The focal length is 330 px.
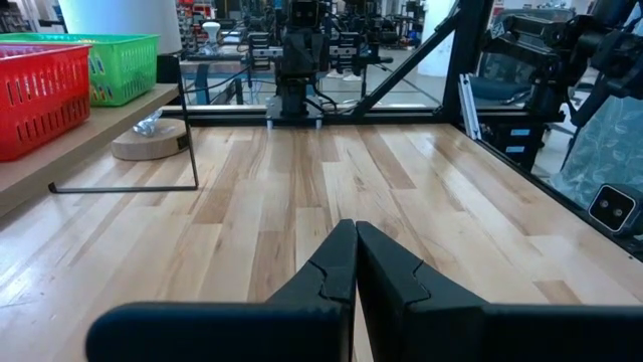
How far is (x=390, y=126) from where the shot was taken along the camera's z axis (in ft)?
2.14

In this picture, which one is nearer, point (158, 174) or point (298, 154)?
point (158, 174)

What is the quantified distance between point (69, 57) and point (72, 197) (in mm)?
168

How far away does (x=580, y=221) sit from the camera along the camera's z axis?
381mm

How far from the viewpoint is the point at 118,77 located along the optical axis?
0.48 metres

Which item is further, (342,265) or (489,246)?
(489,246)

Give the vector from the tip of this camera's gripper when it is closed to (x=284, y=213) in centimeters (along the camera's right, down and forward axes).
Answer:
(-5.5, 1.6, 26.9)

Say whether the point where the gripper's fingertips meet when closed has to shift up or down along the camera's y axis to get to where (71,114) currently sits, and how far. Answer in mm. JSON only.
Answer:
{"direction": "up", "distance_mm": 106}

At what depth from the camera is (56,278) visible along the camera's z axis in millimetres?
282

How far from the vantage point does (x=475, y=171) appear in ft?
1.60

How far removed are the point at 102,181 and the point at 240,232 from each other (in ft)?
0.76

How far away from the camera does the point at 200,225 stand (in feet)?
1.16

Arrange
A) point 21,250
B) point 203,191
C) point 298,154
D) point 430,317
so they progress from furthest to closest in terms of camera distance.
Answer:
1. point 298,154
2. point 203,191
3. point 21,250
4. point 430,317

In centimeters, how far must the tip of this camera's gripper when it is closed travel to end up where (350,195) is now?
30.9

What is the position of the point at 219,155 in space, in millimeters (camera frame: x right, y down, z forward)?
(-166, -45, 516)

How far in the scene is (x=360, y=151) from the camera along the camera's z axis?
53.9 cm

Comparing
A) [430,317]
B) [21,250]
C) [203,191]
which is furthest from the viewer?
[203,191]

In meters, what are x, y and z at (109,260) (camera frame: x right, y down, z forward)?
(-0.202, 0.073, 0.303)

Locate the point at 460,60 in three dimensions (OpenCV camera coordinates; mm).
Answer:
(299, -268, 708)

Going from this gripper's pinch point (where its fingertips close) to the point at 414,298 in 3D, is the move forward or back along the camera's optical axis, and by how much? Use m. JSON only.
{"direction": "back", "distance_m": 0.050}

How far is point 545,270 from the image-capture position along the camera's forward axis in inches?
11.67

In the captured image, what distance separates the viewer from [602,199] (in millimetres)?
388

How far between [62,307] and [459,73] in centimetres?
76.7

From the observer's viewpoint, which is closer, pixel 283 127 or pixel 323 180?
pixel 323 180

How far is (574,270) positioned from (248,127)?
0.54 m

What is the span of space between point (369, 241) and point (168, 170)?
44.4 centimetres

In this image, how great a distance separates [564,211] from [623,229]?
5.7 cm
